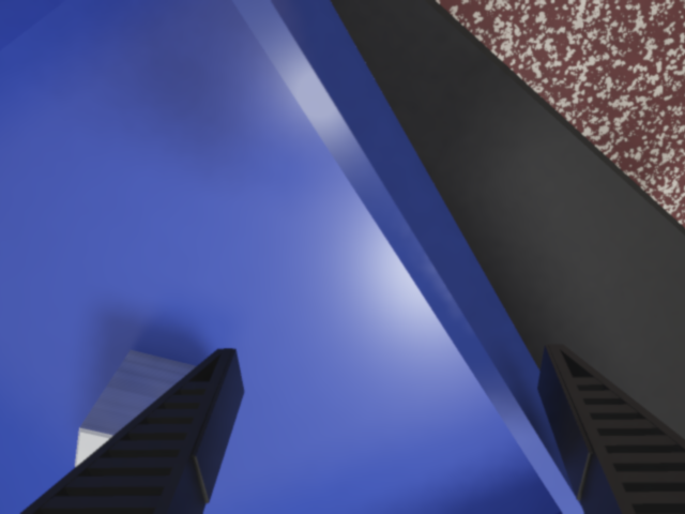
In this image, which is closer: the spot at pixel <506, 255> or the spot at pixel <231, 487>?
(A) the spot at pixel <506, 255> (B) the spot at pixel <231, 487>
(A)
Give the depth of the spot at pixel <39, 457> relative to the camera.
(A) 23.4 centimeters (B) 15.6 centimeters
(A)
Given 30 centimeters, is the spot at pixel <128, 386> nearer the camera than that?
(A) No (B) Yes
(B)
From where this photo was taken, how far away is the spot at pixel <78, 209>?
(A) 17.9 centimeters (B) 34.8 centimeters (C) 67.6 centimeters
(A)
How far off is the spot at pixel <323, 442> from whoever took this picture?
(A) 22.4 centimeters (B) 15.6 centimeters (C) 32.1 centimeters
(A)
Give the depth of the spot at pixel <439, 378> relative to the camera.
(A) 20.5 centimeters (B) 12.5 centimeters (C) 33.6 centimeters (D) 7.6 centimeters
(A)
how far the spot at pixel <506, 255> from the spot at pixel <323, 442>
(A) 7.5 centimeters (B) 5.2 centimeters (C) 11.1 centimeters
(C)
